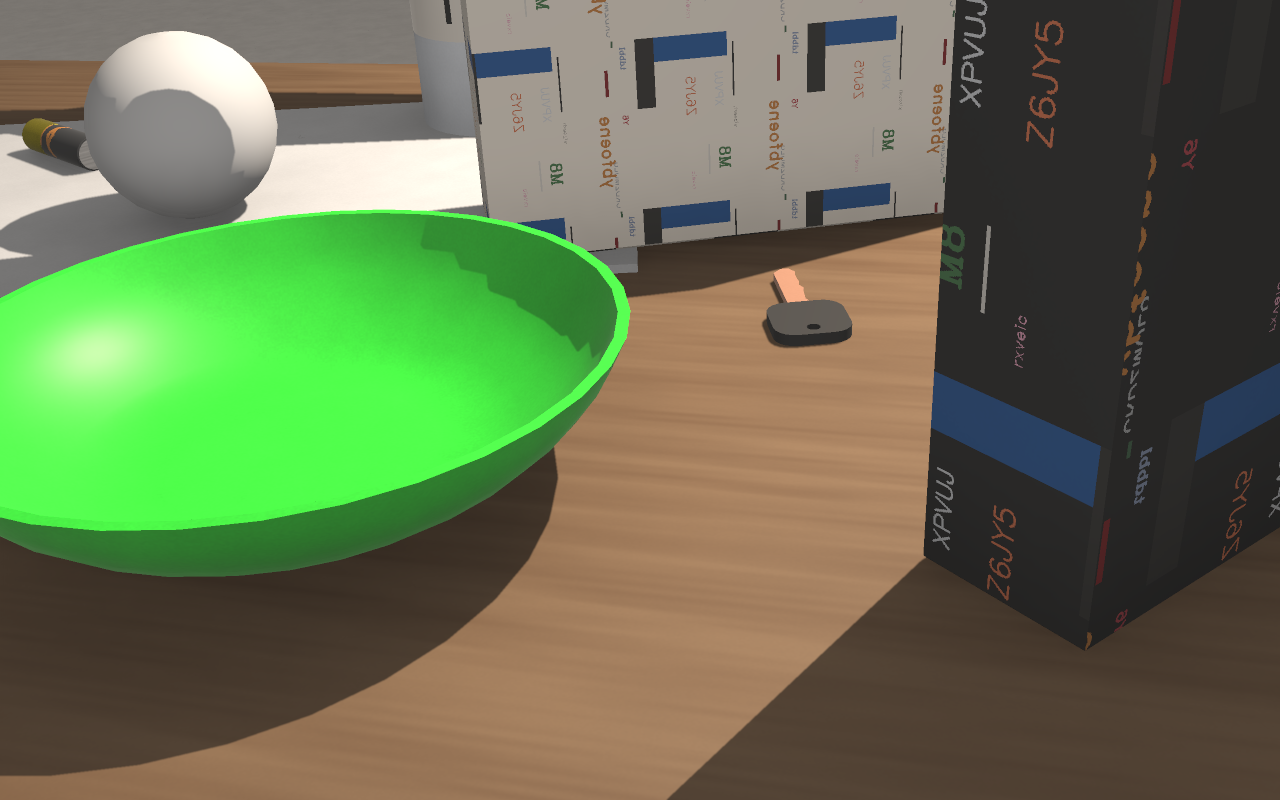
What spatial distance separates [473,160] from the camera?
54.1 cm

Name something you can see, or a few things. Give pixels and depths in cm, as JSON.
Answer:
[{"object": "key", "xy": [805, 316], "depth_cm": 39.0}, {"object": "battery", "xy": [58, 142], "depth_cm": 55.7}]

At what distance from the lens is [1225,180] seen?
0.225 meters

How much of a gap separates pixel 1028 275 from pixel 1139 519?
0.052 metres

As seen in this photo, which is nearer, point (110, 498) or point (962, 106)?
point (962, 106)

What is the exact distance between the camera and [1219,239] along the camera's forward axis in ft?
0.757

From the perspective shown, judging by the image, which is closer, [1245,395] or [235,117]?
[1245,395]

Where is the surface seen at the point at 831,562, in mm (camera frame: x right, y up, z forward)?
(41, -35, 287)

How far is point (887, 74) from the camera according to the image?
1.423ft

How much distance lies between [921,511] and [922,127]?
18.6 cm

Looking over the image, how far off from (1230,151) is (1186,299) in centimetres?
2.6

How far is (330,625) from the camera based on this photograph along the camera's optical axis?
0.906 ft

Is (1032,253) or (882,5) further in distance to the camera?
(882,5)

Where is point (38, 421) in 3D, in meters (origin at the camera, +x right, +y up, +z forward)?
(-0.149, -0.005, 0.331)

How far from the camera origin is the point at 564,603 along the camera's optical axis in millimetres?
279

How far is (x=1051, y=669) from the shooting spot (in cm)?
25.2

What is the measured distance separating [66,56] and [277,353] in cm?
403.9

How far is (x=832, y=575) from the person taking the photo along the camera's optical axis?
0.927ft
